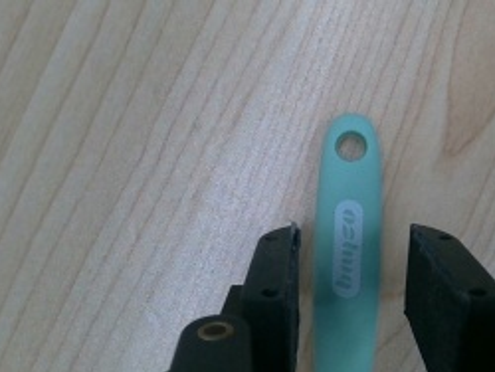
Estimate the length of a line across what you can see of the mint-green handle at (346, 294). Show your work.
True span ≈ 1.6 cm
Opposite edges: (315, 294), (376, 295)
Apparent span = √((376 − 315)² + (295 − 294)²) = 61 px
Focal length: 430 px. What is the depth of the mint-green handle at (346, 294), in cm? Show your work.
Distance from the camera = focal length × true span / apparent span = 430 × 1.6 / 61 = 11.3 cm
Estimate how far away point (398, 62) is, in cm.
11.4
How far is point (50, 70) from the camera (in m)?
0.117
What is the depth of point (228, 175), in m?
0.117
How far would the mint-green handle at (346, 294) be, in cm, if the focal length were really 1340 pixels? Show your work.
Distance from the camera = focal length × true span / apparent span = 1340 × 1.6 / 61 = 35.1 cm
